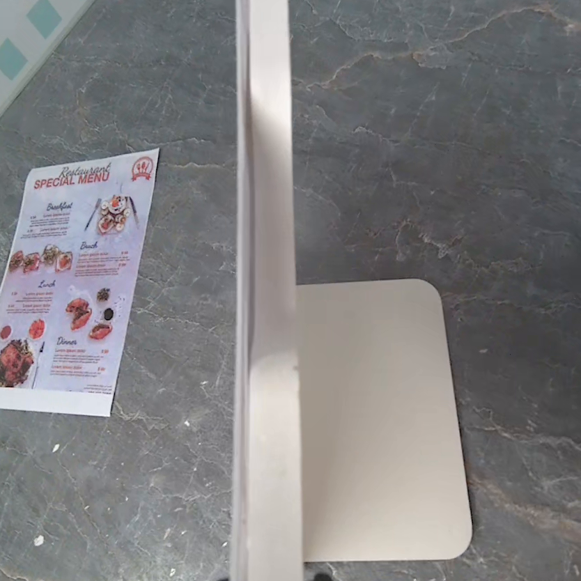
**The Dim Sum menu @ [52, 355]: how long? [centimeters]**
20.7

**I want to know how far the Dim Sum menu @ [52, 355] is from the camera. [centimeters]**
37.1

